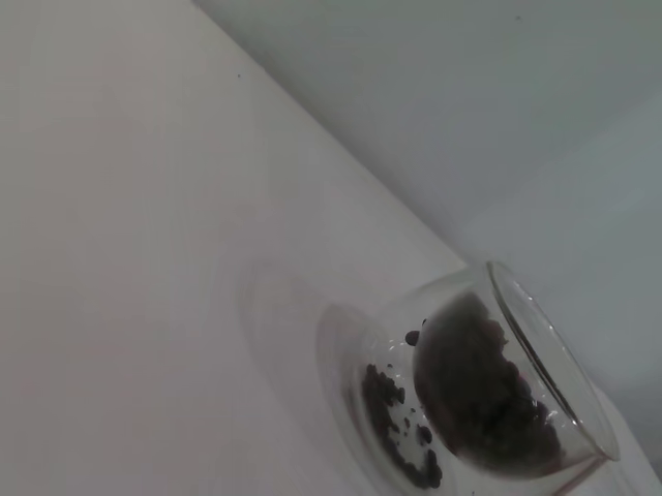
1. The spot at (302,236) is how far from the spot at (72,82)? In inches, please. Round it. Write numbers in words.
five inches
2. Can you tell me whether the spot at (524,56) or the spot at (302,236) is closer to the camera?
the spot at (302,236)
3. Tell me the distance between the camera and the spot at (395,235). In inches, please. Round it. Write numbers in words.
nineteen inches
